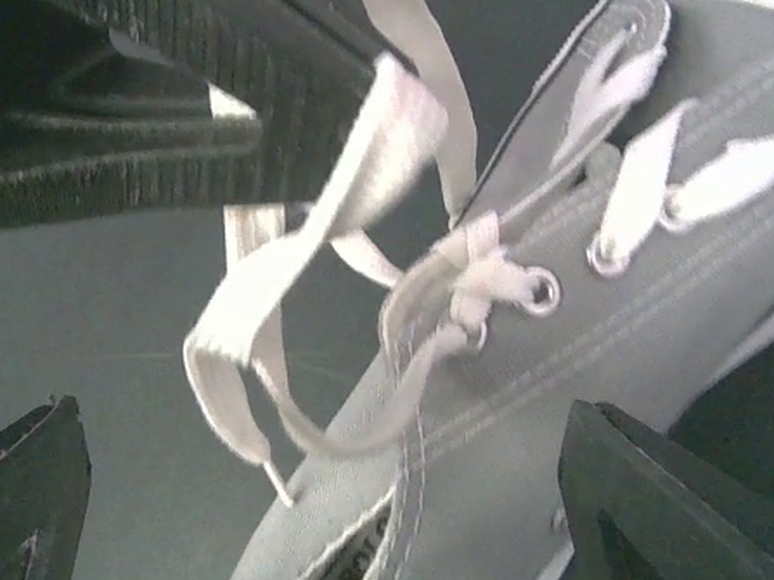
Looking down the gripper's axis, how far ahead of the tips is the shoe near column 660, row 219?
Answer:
0.045 m.
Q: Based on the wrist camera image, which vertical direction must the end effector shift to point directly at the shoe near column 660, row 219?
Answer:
Up.
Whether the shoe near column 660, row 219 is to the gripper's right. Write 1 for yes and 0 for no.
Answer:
1
